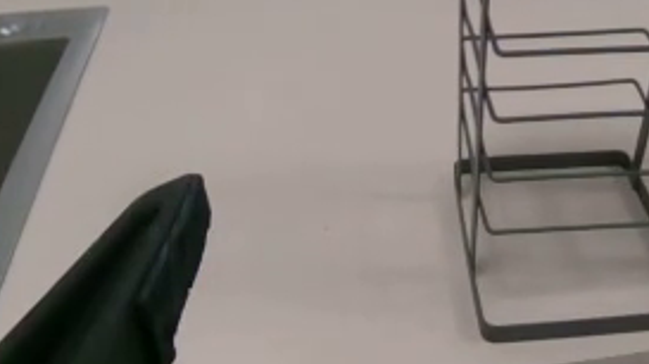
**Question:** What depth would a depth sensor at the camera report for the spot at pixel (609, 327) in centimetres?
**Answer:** 37.1

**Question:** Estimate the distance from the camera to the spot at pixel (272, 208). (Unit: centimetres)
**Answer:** 49.2

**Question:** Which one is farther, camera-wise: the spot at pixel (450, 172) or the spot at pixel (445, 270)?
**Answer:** spot at pixel (450, 172)

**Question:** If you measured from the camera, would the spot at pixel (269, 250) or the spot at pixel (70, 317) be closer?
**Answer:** spot at pixel (70, 317)

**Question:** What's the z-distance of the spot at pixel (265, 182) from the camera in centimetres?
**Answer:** 51.8

